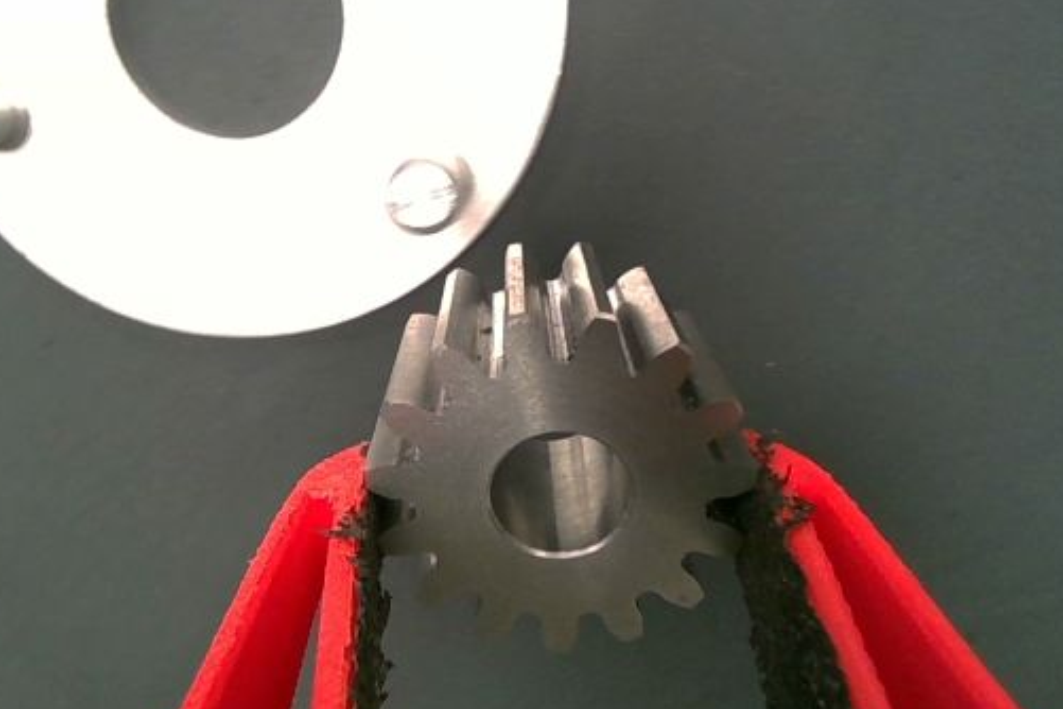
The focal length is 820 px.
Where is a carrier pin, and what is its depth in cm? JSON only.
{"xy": [429, 194], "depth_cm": 16.2}
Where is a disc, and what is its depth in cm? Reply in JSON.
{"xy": [56, 204], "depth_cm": 17.1}
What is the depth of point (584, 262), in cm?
9.9
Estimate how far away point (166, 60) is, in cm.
16.9
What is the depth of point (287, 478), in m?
0.19
